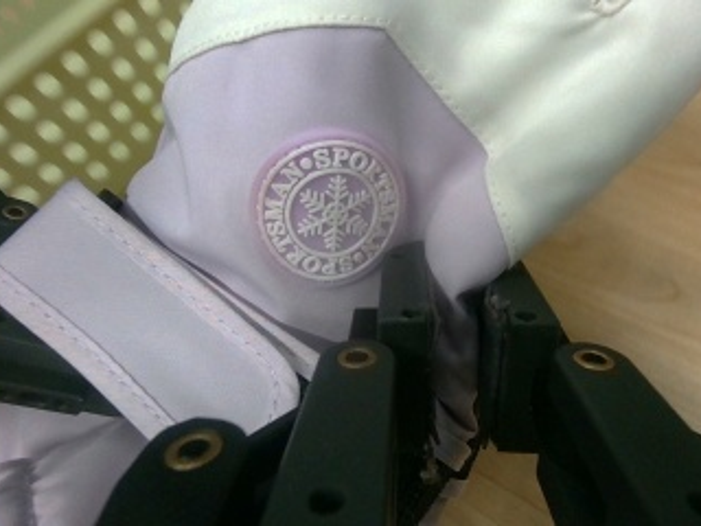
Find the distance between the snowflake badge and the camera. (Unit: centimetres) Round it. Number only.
9
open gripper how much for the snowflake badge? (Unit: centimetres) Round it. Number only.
3
